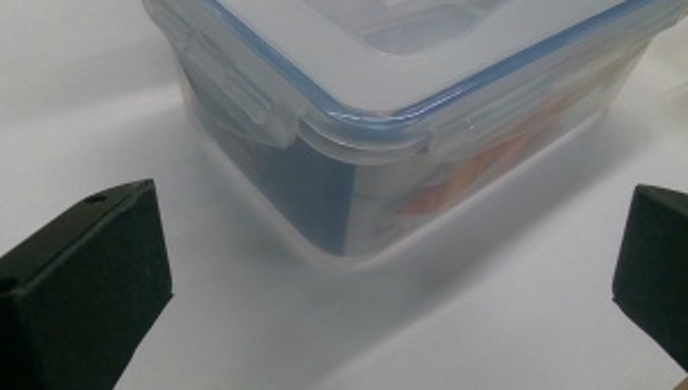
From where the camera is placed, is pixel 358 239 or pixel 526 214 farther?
pixel 526 214

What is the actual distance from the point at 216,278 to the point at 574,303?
4.78 inches

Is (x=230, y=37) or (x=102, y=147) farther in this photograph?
(x=102, y=147)

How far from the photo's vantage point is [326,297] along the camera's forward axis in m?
0.160

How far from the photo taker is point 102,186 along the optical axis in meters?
0.183

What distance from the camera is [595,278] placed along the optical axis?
0.175m

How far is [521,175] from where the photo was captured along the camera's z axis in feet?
0.684

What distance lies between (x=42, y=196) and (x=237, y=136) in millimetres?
73

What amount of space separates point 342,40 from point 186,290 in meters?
0.090

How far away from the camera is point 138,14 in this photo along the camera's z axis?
26.2 centimetres

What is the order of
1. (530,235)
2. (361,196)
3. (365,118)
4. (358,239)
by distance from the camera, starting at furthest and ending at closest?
(530,235) > (358,239) > (361,196) > (365,118)

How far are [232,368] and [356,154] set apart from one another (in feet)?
0.239

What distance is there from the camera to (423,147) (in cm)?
12.4

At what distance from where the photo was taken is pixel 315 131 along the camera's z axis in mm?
120

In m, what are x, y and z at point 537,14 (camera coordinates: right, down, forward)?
(0.060, -0.055, 0.153)

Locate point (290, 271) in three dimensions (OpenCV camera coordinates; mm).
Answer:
(-18, 26, 166)

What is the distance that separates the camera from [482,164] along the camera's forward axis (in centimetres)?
17.8
